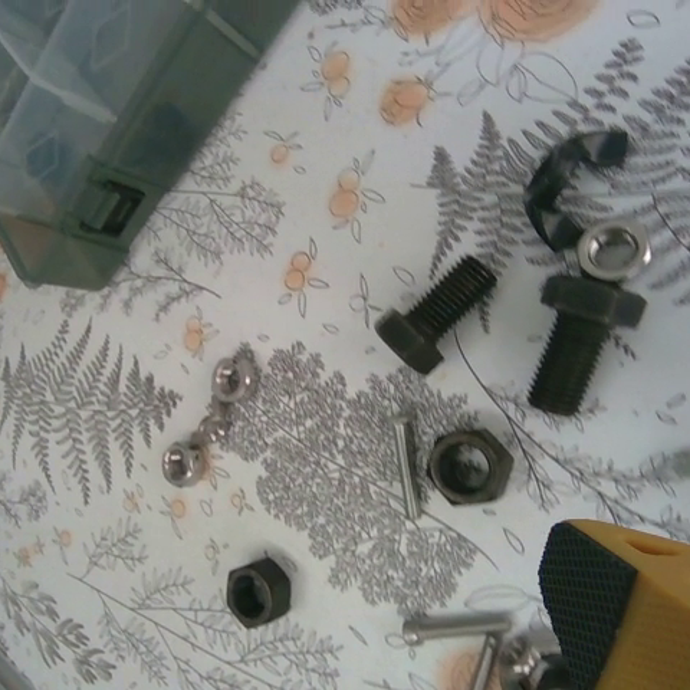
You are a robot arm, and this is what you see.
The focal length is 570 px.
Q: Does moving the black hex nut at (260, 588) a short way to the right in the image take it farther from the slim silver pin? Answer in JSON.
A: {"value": "no"}
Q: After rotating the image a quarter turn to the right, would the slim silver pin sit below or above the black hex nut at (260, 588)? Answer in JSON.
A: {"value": "below"}
